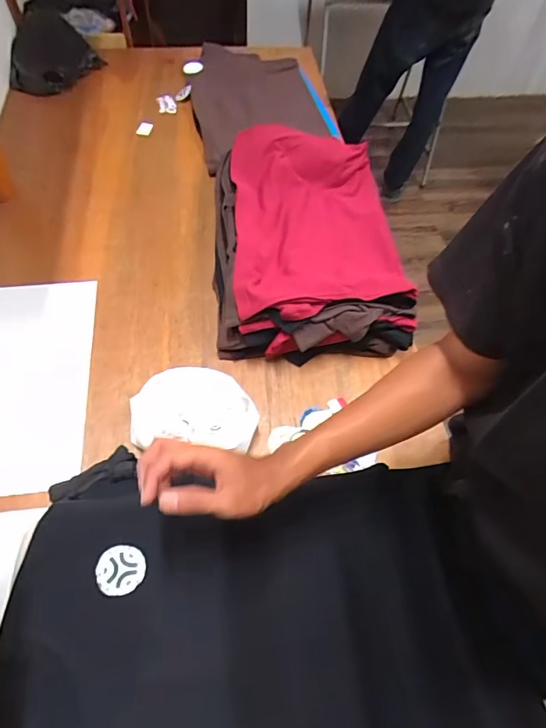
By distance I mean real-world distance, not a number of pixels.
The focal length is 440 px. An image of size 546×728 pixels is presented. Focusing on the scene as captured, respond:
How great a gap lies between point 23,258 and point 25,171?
0.808 feet

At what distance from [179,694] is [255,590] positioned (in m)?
0.158

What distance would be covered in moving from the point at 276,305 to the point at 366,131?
2.106 metres

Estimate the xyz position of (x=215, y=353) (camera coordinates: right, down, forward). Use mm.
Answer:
(-107, -20, 826)

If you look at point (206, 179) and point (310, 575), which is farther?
point (206, 179)

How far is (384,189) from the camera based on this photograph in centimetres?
243.8

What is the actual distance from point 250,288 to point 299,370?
0.179m

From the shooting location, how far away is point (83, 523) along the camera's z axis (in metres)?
0.584

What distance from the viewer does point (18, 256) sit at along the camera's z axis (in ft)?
3.021

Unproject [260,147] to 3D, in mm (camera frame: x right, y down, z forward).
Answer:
(-26, -467, 952)

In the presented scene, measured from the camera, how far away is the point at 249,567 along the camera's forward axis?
0.673 m

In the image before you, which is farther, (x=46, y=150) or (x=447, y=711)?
(x=46, y=150)

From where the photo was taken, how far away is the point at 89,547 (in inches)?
22.87

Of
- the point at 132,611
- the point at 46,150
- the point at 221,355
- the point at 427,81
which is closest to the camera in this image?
the point at 132,611

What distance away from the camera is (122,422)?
2.428ft

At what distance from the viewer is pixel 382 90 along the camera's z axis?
2.136 metres

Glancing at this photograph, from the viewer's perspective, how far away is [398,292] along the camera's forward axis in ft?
2.494

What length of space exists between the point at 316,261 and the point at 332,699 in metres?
0.692

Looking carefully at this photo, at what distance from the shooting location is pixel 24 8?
48.24 inches

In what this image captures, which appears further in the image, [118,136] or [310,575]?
[118,136]

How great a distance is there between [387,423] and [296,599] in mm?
362

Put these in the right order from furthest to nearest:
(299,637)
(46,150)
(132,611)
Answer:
(46,150), (299,637), (132,611)

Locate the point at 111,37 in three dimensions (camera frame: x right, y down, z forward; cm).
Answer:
(-48.6, -98.7, 133.2)
